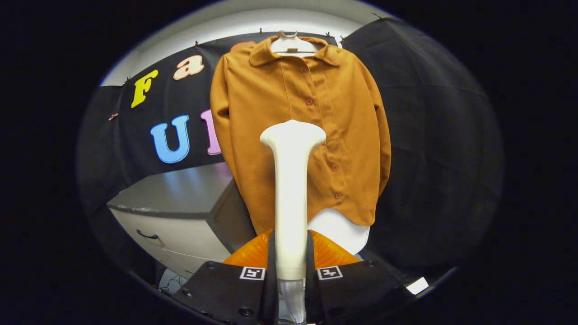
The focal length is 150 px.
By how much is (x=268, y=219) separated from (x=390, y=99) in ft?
2.756

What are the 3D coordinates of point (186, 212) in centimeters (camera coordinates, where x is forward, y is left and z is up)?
(17.9, 16.5, -7.9)

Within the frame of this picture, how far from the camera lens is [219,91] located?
0.280m

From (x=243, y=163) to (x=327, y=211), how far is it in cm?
25.4

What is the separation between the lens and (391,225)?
2.130ft

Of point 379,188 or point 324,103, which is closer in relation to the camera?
point 324,103

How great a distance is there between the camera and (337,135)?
333 millimetres

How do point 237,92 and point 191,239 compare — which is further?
point 237,92

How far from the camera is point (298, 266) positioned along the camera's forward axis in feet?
0.312

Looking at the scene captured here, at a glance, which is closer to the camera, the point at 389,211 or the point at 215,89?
the point at 215,89

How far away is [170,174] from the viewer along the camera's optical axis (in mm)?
422

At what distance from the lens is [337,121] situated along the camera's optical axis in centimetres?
32.5

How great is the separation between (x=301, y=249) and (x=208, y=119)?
0.899m

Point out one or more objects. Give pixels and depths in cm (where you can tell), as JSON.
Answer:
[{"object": "mustard-brown buttoned shirt", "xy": [295, 101], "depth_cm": 30.2}, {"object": "white garment steamer", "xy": [291, 180], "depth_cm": 14.0}, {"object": "white hanger", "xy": [292, 45]}, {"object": "grey-white cabinet", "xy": [180, 212], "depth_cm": 17.7}]

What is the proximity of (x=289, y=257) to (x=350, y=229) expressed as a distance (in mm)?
367

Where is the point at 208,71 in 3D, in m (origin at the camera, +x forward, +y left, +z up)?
(0.620, 0.530, 0.709)

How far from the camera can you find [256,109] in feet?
0.964

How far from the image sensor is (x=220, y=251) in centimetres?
21.6
